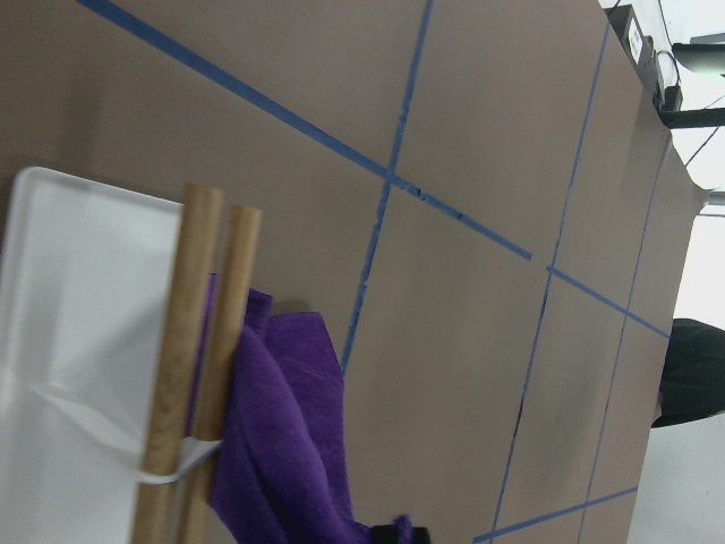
Quick one: depth of the spot at pixel (117, 330)? Answer in a sentence. -> The depth is 13.0 in.
Which one is more distant from the lens: the spot at pixel (306, 256) or the spot at pixel (207, 219)? Tell me briefly. -> The spot at pixel (306, 256), by depth.
Identify whichever of the spot at pixel (24, 356) and the spot at pixel (279, 303) lies farther from the camera. Tell me briefly. -> The spot at pixel (279, 303), by depth.
Tell me the distance between the camera and the spot at pixel (252, 115). Tell me briefly. -> About 15.0 in from the camera.
How far off is the spot at pixel (674, 154) from whoever took this picture? Tell me briefly. -> Maybe 46.8 in.
